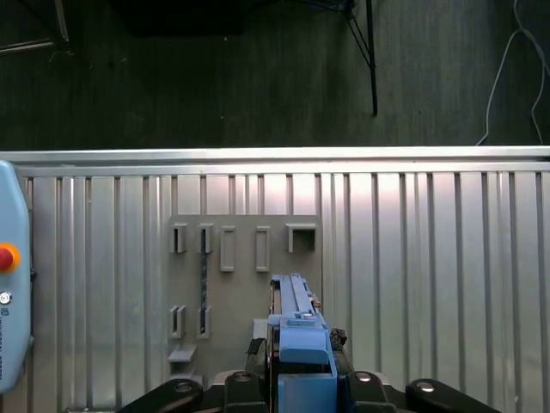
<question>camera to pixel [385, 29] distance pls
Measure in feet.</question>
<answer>4.3 ft</answer>
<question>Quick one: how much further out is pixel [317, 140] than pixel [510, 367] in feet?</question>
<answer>2.7 ft</answer>
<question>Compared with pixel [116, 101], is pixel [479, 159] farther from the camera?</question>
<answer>No</answer>
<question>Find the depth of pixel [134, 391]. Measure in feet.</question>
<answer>1.5 ft</answer>
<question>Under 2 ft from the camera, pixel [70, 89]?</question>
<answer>No</answer>
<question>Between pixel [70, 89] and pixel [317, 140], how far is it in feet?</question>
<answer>3.1 ft</answer>
